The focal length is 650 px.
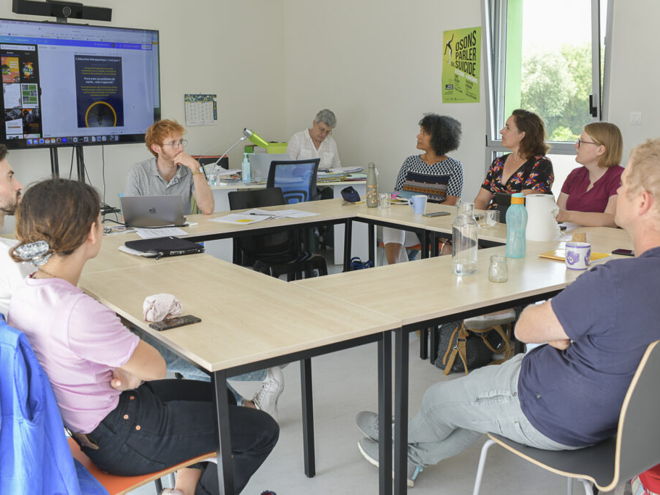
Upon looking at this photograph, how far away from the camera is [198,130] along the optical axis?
6.88 meters

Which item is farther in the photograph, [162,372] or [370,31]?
[370,31]

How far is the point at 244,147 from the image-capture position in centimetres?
705

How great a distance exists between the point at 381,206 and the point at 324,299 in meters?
1.99

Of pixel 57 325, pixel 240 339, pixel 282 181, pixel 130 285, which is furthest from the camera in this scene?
pixel 282 181

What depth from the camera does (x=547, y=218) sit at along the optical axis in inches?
114

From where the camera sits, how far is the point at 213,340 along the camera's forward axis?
1.68 metres

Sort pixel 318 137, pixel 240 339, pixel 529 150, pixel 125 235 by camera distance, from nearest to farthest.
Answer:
1. pixel 240 339
2. pixel 125 235
3. pixel 529 150
4. pixel 318 137

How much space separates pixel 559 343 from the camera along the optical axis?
5.33 ft

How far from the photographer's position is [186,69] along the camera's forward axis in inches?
265

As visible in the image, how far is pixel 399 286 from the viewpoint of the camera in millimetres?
2199

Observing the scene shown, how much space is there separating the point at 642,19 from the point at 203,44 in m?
4.24

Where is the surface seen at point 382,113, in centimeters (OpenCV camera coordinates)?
(52, -131, 639)

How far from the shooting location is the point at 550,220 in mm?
2891

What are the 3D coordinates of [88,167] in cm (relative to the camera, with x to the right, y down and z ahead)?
(-233, -78, 625)

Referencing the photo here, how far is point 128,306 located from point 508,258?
58.2 inches

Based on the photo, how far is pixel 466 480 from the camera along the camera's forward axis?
7.65ft

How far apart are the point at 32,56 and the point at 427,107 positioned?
339cm

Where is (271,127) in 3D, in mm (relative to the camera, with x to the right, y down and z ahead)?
(-678, -1389, 7530)

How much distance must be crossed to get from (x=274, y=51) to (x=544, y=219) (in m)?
5.25

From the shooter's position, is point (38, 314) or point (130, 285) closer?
point (38, 314)

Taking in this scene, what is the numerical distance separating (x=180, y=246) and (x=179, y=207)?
2.08 feet

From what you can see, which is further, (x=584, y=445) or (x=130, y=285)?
(x=130, y=285)
